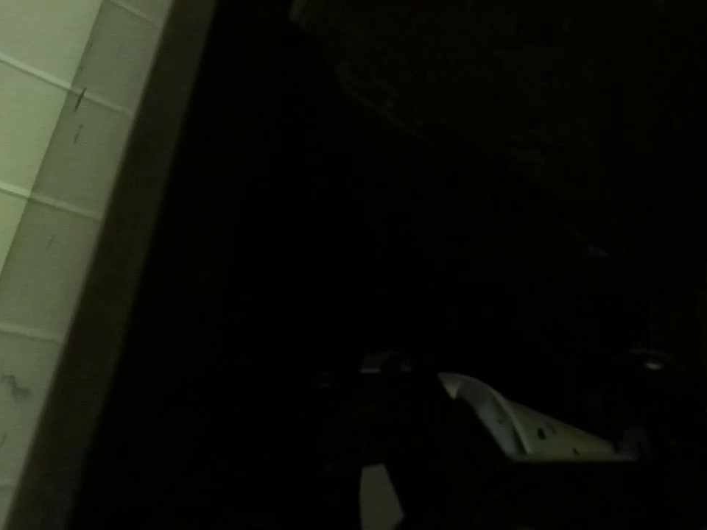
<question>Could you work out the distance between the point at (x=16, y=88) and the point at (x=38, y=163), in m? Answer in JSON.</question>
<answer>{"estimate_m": 0.051}</answer>
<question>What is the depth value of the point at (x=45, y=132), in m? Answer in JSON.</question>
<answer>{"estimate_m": 0.377}</answer>
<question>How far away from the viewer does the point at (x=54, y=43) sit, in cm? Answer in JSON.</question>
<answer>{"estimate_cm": 39.3}</answer>
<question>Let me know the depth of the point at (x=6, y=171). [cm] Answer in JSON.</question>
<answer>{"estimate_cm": 35.9}</answer>
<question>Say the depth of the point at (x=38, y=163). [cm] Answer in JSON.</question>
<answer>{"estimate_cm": 37.1}</answer>
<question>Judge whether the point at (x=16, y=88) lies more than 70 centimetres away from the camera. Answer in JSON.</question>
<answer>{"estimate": false}</answer>
